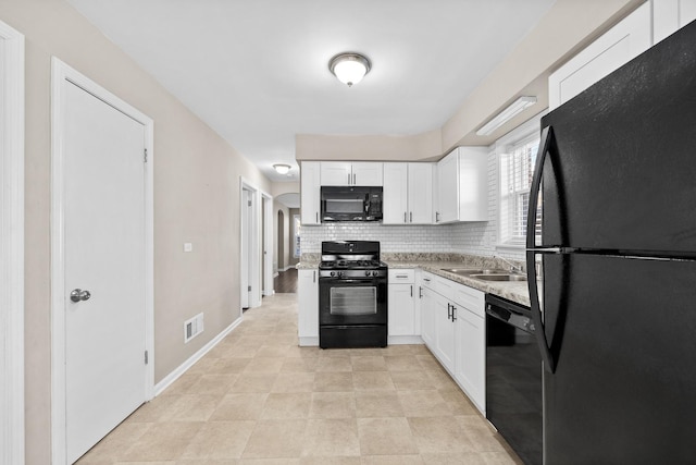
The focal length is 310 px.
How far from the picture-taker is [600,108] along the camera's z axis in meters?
0.83

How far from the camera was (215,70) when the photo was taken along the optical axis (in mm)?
2365

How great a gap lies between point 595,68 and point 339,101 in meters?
2.00

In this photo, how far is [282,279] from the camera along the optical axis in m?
9.20

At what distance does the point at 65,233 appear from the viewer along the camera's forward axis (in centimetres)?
166

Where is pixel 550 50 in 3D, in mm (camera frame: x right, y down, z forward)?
(1131, -1012, 1735)

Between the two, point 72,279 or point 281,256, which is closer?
point 72,279

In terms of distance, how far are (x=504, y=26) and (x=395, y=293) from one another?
2.61 m

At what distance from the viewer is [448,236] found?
4219 millimetres

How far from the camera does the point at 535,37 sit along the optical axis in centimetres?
187

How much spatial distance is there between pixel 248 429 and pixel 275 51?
99.7 inches

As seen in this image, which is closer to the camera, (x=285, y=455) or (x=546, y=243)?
(x=546, y=243)

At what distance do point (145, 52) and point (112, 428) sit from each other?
251 centimetres

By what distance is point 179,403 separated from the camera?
7.74 feet

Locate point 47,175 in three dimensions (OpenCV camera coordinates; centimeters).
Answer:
(-151, -28, 157)

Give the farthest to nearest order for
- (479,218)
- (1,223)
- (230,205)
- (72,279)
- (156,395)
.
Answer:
(230,205), (479,218), (156,395), (72,279), (1,223)

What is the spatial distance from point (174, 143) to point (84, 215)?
1.21 m

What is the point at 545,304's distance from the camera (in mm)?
1067

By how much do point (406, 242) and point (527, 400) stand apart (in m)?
2.78

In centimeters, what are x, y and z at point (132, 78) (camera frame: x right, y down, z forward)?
(-153, -109, 221)

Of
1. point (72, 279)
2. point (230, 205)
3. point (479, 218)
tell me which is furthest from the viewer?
point (230, 205)

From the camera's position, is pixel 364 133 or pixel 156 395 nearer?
pixel 156 395

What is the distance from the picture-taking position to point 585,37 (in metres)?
1.49
